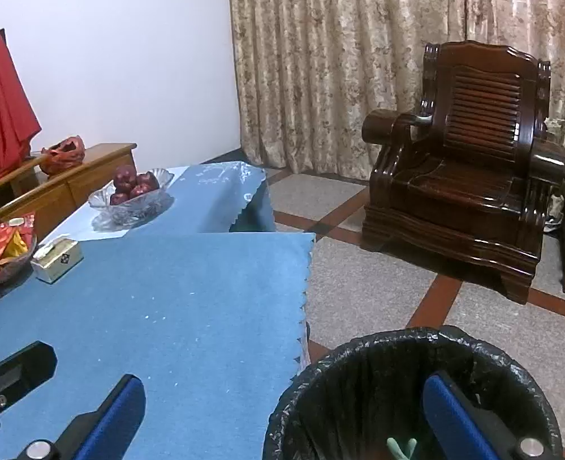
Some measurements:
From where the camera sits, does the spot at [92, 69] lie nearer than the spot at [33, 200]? No.
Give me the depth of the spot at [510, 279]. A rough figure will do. 113 cm.
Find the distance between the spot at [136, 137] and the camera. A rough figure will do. 209 cm.
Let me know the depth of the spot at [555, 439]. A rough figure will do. 24 cm.
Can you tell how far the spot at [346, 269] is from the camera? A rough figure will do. 146 cm.
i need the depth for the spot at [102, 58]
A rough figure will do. 173 cm.
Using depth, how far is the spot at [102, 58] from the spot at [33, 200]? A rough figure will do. 102 cm.
